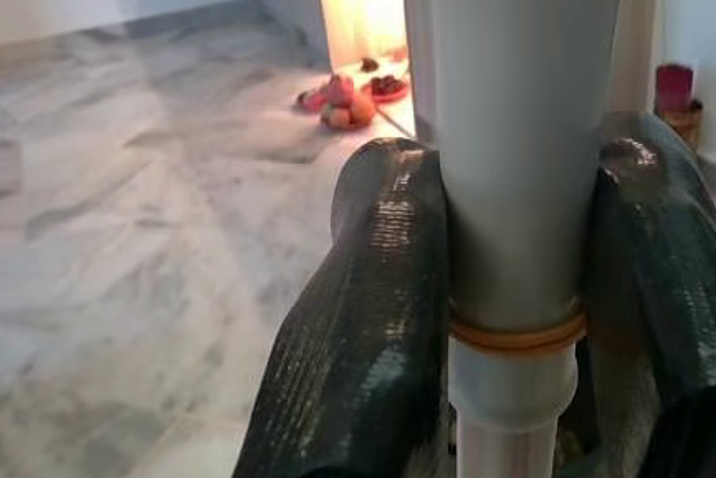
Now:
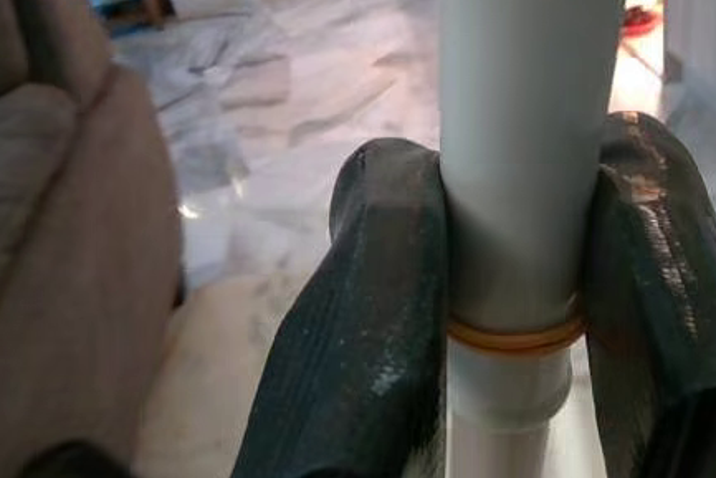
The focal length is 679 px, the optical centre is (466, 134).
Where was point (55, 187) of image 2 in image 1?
out of view
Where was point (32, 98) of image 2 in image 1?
out of view
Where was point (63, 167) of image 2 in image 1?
out of view
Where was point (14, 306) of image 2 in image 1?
out of view
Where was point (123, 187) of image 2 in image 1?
out of view
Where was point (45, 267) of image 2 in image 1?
out of view
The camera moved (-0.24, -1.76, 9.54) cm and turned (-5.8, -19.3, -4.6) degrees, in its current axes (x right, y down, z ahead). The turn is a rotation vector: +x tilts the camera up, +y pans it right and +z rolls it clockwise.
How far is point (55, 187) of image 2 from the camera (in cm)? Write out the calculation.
In image 1: out of view, so can't triangulate
Estimated depth ~ 86.2 cm
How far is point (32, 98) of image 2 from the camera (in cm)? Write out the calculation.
In image 1: out of view, so can't triangulate
Estimated depth ~ 88.2 cm
